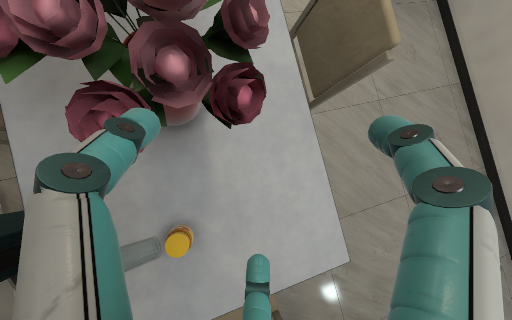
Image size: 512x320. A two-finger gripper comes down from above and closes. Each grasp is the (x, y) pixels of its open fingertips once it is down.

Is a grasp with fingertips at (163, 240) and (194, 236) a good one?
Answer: Yes

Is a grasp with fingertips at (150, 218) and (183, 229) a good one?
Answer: No

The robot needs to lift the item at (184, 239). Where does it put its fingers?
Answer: [[163, 234], [195, 245]]

